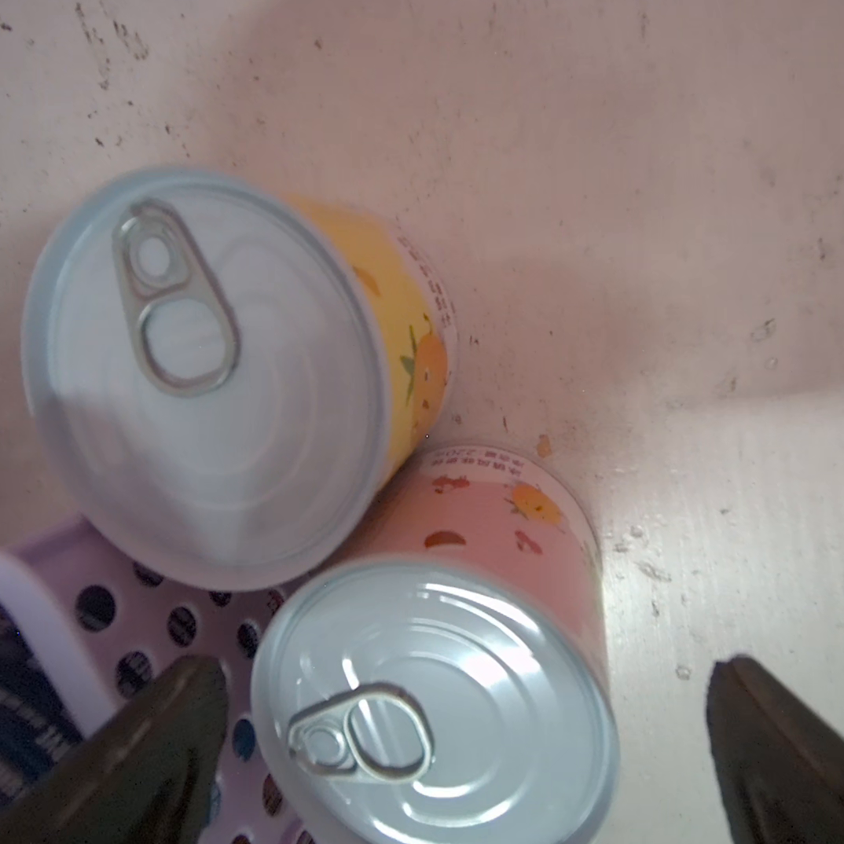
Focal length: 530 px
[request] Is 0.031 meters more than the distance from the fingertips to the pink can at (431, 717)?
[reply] yes
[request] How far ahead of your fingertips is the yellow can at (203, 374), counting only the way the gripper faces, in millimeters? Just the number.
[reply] 29
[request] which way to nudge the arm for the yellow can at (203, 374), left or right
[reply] left
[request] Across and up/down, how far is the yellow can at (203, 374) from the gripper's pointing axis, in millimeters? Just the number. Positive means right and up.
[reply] (-53, 44)
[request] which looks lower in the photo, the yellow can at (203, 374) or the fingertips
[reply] the fingertips
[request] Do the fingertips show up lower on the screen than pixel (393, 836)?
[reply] no
